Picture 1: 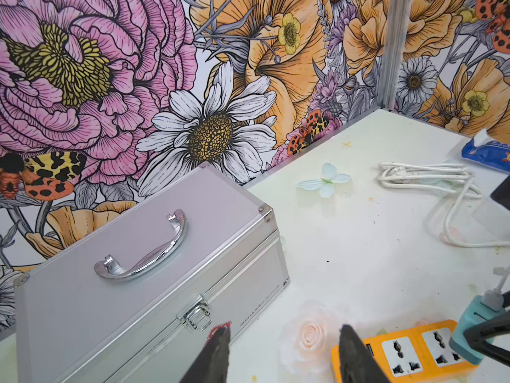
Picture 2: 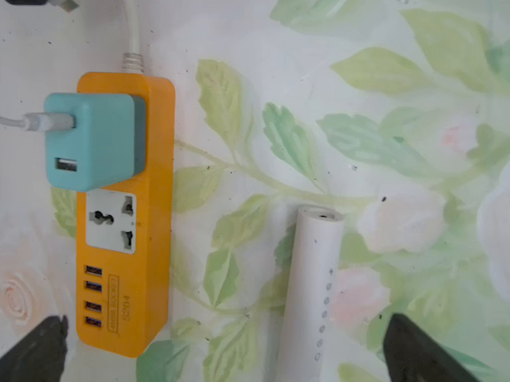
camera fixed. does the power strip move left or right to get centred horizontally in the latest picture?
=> right
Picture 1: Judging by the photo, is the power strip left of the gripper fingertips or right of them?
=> right
